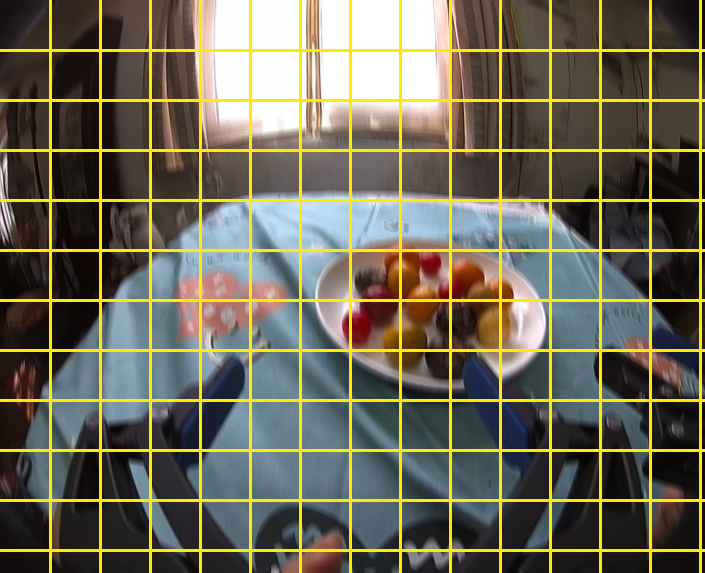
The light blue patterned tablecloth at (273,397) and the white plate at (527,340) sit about 24.7 centimeters from each other.
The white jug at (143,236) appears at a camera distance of 73.2 centimeters.
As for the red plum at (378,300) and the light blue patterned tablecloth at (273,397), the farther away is the red plum.
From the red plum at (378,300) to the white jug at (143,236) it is 90.8 centimeters.
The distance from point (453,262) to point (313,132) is 84.0 centimeters.
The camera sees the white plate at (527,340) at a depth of 22.7 centimeters.
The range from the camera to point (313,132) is 93.0 centimeters.
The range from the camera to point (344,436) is 18.0 centimeters.
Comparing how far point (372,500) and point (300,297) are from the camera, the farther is point (300,297).
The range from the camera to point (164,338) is 24.5 centimeters.
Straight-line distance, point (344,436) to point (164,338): 22.1 centimeters.
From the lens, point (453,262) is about 36.3 centimeters away.
